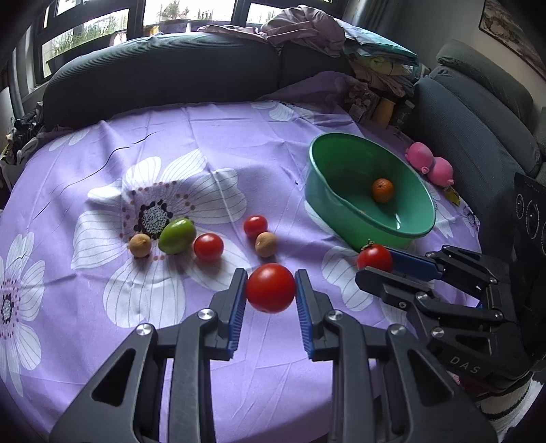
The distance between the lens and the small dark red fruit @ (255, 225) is 234 mm.
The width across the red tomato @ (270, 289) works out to 26 mm.
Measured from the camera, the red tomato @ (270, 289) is 103 mm away.
